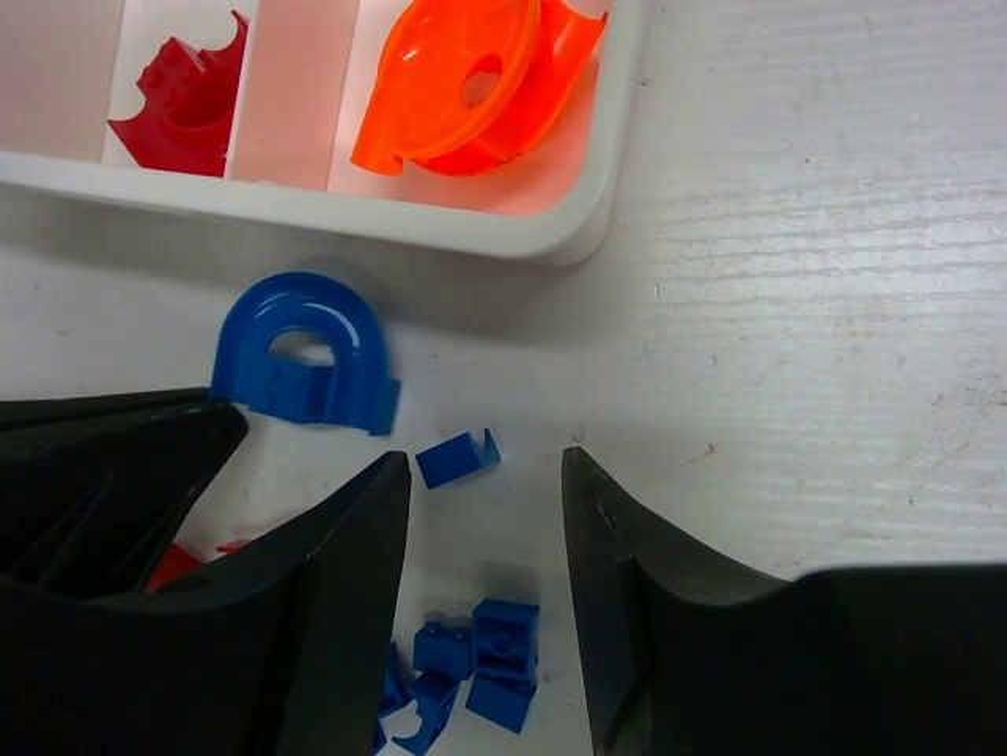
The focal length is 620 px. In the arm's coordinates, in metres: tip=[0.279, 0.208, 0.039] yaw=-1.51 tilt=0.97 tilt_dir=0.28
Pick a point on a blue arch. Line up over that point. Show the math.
Blue arch: at (351, 392)
Where the gripper would land: (498, 460)
Error right in the picture ≈ -0.038 m
Error up in the picture ≈ 0.017 m
Picture right, in the arm's axes = (cos(yaw), sin(yaw)) = (cos(-1.51), sin(-1.51)) = (0.061, -0.998)
Picture up, in the arm's axes = (-sin(yaw), cos(yaw)) = (0.998, 0.061)
Move = error right × picture right + error up × picture up = -0.038 × (0.061, -0.998) + 0.017 × (0.998, 0.061) = (0.015, 0.039) m
Goal = tip + move = (0.279, 0.208) + (0.015, 0.039) = (0.294, 0.247) m
Length of the move = √(0.015² + 0.039²) = 0.042 m
Already lined up (within 0.02 m)? 0.042 ≥ 0.02, so no
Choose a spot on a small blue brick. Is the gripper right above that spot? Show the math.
Small blue brick: at (442, 649)
Where the gripper would land: (498, 460)
Error right in the picture ≈ -0.018 m
Error up in the picture ≈ -0.051 m
Picture right, in the arm's axes = (cos(yaw), sin(yaw)) = (cos(-1.51), sin(-1.51)) = (0.061, -0.998)
Picture up, in the arm's axes = (-sin(yaw), cos(yaw)) = (0.998, 0.061)
Move = error right × picture right + error up × picture up = -0.018 × (0.061, -0.998) + (-0.051) × (0.998, 0.061) = (-0.052, 0.015) m
Goal = tip + move = (0.279, 0.208) + (-0.052, 0.015) = (0.227, 0.223) m
Length of the move = √((-0.052)² + 0.015²) = 0.054 m
Lined up (within 0.02 m)? 0.054 ≥ 0.02, so no
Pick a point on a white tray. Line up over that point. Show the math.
White tray: at (74, 55)
Where the gripper would land: (498, 460)
Error right in the picture ≈ -0.127 m
Error up in the picture ≈ 0.121 m
Picture right, in the arm's axes = (cos(yaw), sin(yaw)) = (cos(-1.51), sin(-1.51)) = (0.061, -0.998)
Picture up, in the arm's axes = (-sin(yaw), cos(yaw)) = (0.998, 0.061)
Move = error right × picture right + error up × picture up = -0.127 × (0.061, -0.998) + 0.121 × (0.998, 0.061) = (0.113, 0.134) m
Goal = tip + move = (0.279, 0.208) + (0.113, 0.134) = (0.392, 0.342) m
Length of the move = √(0.113² + 0.134²) = 0.175 m
Already lined up (within 0.02 m)? 0.175 ≥ 0.02, so no
